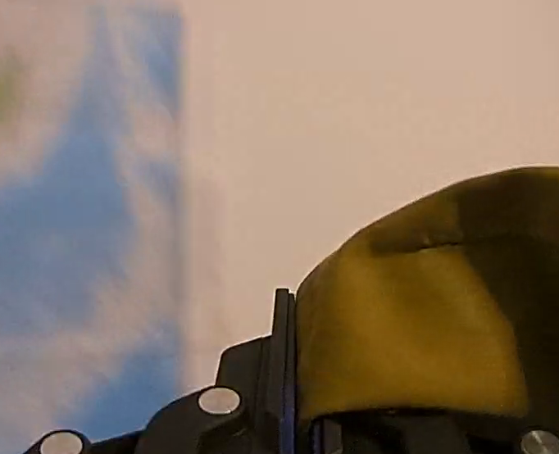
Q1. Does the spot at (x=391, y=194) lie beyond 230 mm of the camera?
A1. yes

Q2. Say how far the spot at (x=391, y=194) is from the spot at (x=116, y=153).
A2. approx. 275 mm

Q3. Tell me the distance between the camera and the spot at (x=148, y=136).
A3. approx. 381 mm

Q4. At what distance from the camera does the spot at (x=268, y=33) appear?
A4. approx. 444 mm

